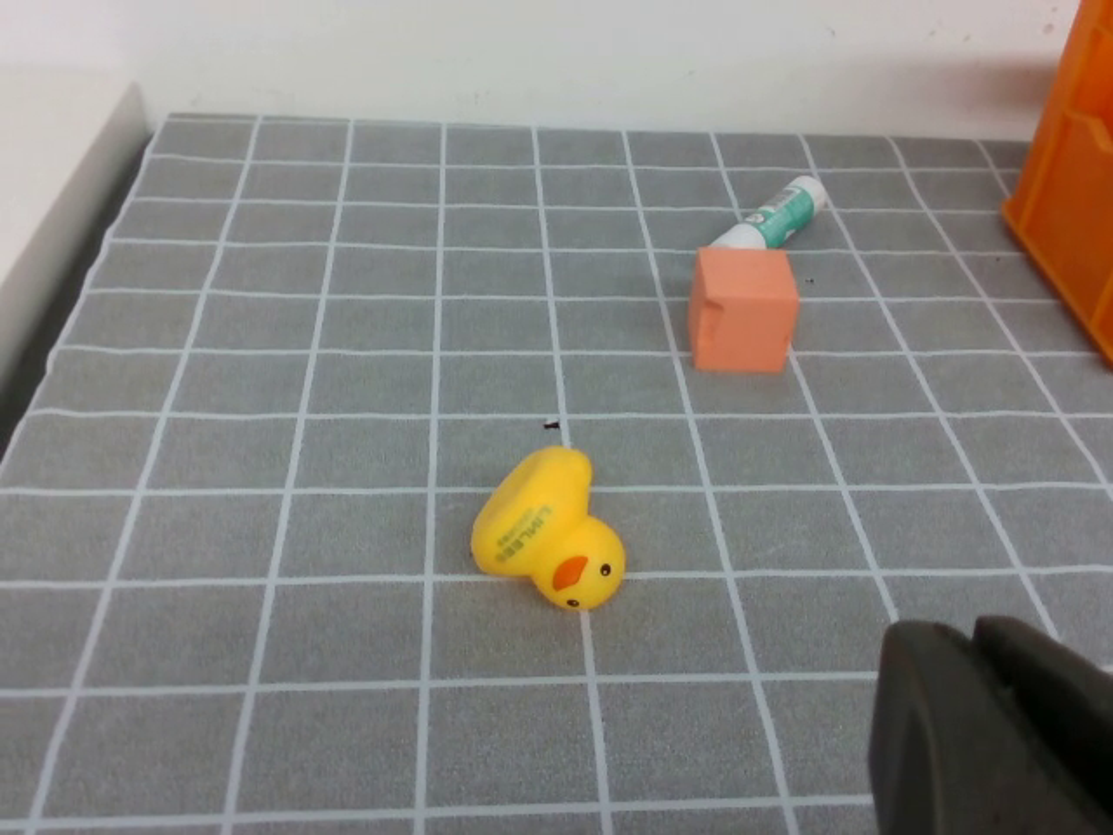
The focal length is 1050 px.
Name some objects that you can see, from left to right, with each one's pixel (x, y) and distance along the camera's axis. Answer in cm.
- yellow rubber duck: [536, 524]; 32.6 cm
- orange cube: [743, 305]; 41.1 cm
- white and teal tube: [769, 227]; 48.5 cm
- orange plastic bin: [1061, 206]; 47.4 cm

